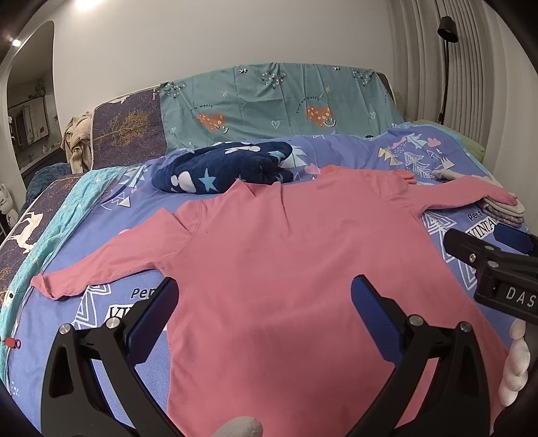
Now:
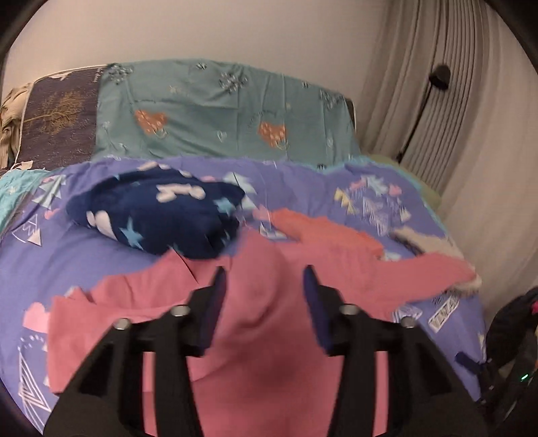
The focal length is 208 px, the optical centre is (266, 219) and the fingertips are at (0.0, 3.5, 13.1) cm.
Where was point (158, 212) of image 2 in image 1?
[226, 159]
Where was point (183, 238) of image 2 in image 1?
[244, 170]
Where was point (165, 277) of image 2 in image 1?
[232, 196]
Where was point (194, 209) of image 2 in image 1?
[251, 154]
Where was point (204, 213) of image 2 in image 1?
[258, 155]
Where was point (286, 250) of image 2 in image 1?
[325, 178]
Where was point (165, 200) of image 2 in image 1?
[231, 152]
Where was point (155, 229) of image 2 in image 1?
[224, 168]
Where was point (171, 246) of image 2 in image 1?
[237, 178]
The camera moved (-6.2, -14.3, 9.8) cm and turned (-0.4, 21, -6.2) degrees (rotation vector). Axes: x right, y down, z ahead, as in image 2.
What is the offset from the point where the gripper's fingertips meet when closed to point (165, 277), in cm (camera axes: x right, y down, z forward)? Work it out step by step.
Match in image 1: (232, 196)
Lens distortion: too large to triangulate
Depth: about 25.6 cm
Right of the camera: about -14.0 cm
Down from the camera: about 8.0 cm
From the fingertips = (right, down, depth) - fingertips = (-14.0, 8.0, 25.6) - (0.0, 3.5, 13.1) = (-14.0, 4.5, 12.5) cm
Between the fingers? no
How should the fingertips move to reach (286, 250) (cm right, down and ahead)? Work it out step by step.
Match in image 1: (325, 178)
Lens distortion: small
Corrected for the turn = (325, 178) rotated by (0.4, -21, 6.2) degrees = (251, 180)
Disparity in y = 180 - 250 = -70 px
Pixels from centre = 180 - 219 = -39 px
Depth = (focal length * move down - pixels from centre * move ahead) / disparity = (208 * (-14.3) - (-39) * 9.8) / (-70) = (-2974.4 - (-382.2)) / (-70) = -2592.2 / (-70) = 37.0 cm
Right of the camera: about 3.7 cm
Down from the camera: about 5.7 cm
From the fingertips = (right, down, depth) - fingertips = (3.7, 5.7, 37.0) - (0.0, 3.5, 13.1) = (3.7, 2.2, 23.9) cm
Between the fingers? no
